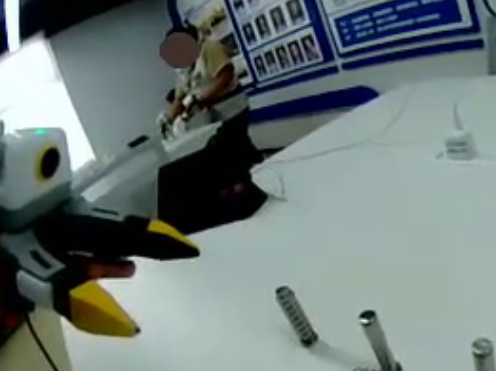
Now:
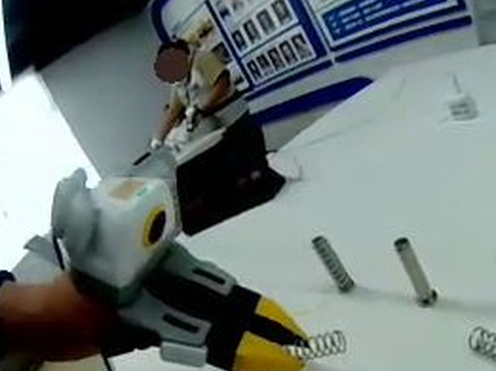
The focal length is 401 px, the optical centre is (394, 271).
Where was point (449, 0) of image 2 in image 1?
[464, 21]
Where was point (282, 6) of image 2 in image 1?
[296, 5]
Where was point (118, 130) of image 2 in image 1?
[119, 108]
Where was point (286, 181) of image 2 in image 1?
[267, 199]
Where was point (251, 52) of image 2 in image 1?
[260, 47]
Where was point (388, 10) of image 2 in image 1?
[402, 23]
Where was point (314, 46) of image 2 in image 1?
[322, 50]
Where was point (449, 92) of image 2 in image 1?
[448, 126]
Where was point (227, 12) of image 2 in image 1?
[241, 3]
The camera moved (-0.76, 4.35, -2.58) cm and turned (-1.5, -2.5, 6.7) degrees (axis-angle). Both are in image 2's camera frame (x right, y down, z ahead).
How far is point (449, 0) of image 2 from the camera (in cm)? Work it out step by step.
Match in image 1: (464, 21)
Lens distortion: too large to triangulate
Depth ≈ 195.7 cm
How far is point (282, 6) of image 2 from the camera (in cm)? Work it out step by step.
Match in image 1: (296, 5)
Lens distortion: too large to triangulate
Depth ≈ 254.7 cm
